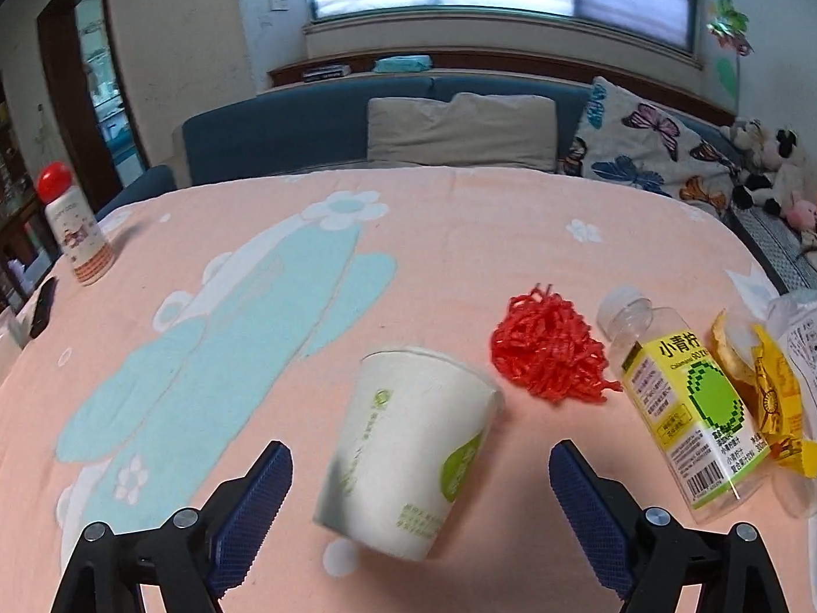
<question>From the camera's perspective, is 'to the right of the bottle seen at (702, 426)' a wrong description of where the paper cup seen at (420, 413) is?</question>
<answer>yes</answer>
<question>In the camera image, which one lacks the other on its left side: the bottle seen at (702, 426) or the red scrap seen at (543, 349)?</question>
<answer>the red scrap</answer>
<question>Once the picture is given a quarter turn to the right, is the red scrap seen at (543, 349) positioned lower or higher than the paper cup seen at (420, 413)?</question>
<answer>lower</answer>
